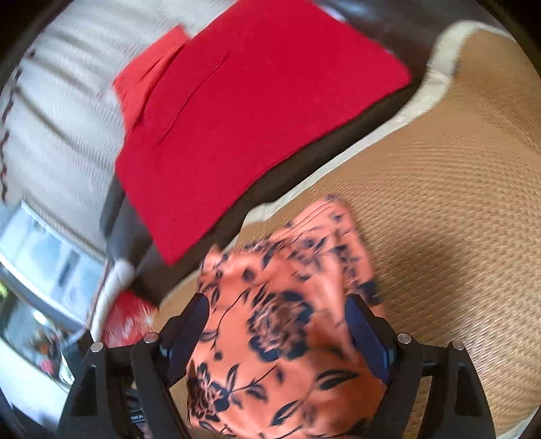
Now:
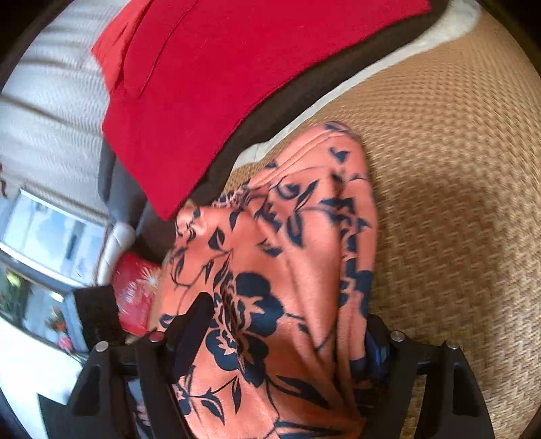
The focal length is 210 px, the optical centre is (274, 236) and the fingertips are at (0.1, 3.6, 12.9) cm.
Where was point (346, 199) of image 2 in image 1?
[344, 245]
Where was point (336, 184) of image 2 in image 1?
[337, 237]
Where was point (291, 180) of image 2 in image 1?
[308, 236]
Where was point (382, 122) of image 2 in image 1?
[365, 193]
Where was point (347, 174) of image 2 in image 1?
[342, 229]
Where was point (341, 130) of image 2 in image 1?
[337, 200]
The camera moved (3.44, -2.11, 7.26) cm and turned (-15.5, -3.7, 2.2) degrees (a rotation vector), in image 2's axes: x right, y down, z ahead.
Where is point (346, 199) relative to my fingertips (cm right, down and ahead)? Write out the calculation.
In image 1: (344, 245)
Lens distortion: too large to triangulate
Depth ≈ 13.2 cm
Right of the camera ≈ 4.8 cm
Down from the camera ≈ -2.5 cm
From the fingertips = (right, down, depth) - fingertips = (4.8, -2.5, 13.2) - (0.1, 3.6, 12.9) = (4.7, -6.1, 0.3) cm
Between the fingers? no
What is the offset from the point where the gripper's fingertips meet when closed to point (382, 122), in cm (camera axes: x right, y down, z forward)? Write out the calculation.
In image 1: (365, 193)
Lens distortion: too large to triangulate
Depth ≈ 17.3 cm
Right of the camera ≈ 11.3 cm
Down from the camera ≈ -11.8 cm
From the fingertips = (right, down, depth) - fingertips = (11.3, -11.8, 17.3) - (0.1, 3.6, 12.9) = (11.2, -15.4, 4.4) cm
Between the fingers? no
